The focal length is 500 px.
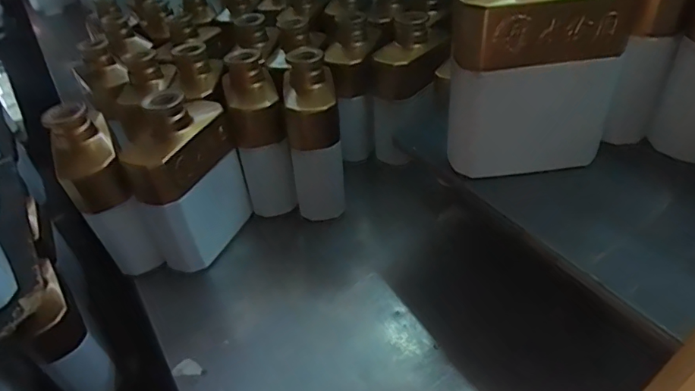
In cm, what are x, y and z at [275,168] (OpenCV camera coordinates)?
(-7.6, -2.8, 51.7)

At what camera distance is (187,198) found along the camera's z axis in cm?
43.8

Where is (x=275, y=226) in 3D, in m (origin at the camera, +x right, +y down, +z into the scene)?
(-0.079, 0.034, 0.544)

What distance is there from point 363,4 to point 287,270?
366 mm

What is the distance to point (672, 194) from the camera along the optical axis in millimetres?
354

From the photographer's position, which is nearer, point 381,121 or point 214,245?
point 214,245

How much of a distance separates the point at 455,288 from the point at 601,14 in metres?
0.243

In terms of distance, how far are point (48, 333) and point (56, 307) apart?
0.024 m

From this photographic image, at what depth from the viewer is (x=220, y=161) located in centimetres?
46.8

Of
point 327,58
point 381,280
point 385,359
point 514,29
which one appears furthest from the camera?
point 327,58

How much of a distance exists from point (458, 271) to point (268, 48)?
12.36 inches

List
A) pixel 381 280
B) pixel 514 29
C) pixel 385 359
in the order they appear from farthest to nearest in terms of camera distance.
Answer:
1. pixel 381 280
2. pixel 385 359
3. pixel 514 29

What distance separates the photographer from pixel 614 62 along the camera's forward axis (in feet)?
1.091

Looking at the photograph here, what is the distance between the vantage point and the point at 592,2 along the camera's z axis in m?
0.300

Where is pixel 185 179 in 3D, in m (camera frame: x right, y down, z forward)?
(-0.141, -0.014, 0.431)

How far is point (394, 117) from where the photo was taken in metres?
0.572

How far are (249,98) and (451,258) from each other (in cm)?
24.3

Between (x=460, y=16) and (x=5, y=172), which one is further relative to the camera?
(x=5, y=172)

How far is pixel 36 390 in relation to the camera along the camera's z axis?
1.882 ft

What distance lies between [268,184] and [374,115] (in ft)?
0.490

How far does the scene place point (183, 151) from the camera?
423 mm

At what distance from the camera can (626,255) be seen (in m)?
0.320

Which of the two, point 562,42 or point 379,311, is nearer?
point 562,42
